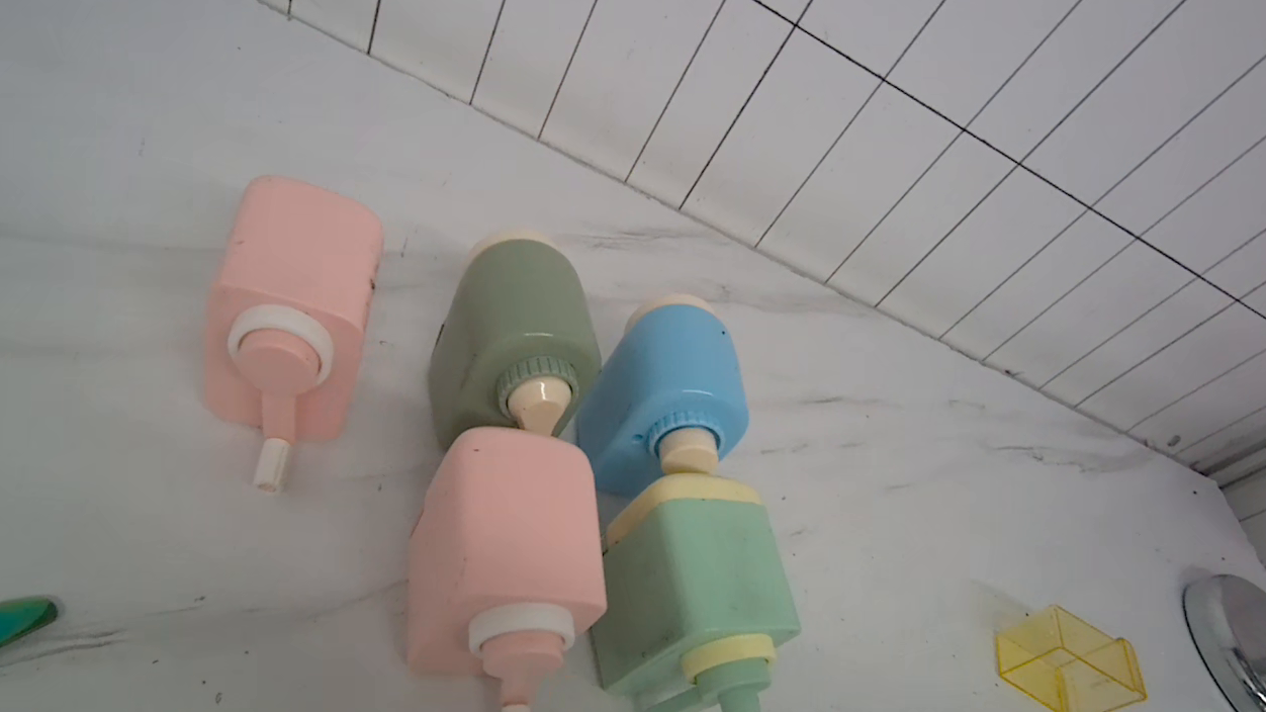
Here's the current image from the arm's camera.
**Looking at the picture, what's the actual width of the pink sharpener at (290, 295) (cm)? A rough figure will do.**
Just about 5 centimeters.

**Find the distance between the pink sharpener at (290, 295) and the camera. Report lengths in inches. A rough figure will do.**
9 inches or so.

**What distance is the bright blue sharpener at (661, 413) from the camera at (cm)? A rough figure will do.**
Maybe 30 centimeters.

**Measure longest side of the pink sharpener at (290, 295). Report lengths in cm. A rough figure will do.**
My estimate is 11 centimeters.

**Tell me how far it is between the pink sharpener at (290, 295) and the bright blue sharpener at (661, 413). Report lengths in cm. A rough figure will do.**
Approximately 16 centimeters.

